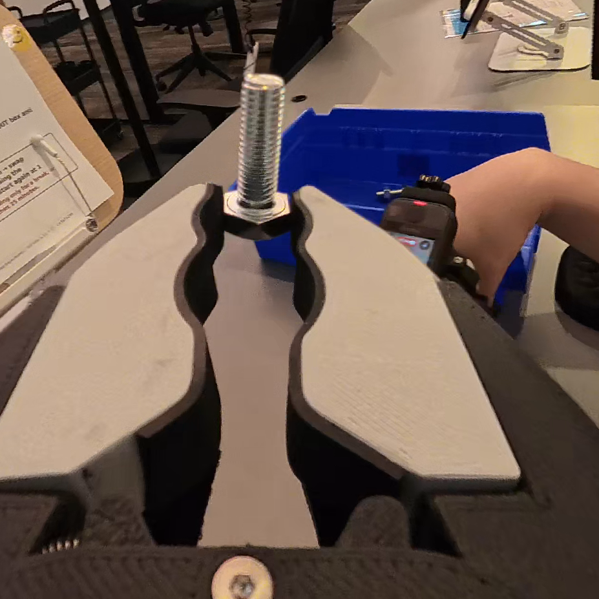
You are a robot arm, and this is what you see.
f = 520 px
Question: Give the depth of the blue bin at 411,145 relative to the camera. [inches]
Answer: 25.0

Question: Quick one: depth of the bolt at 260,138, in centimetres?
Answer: 11.3

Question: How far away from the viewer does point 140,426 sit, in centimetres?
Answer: 7.1

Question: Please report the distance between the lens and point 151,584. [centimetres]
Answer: 5.4

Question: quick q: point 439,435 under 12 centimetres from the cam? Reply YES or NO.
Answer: YES

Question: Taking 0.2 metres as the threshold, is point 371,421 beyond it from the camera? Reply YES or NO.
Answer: NO

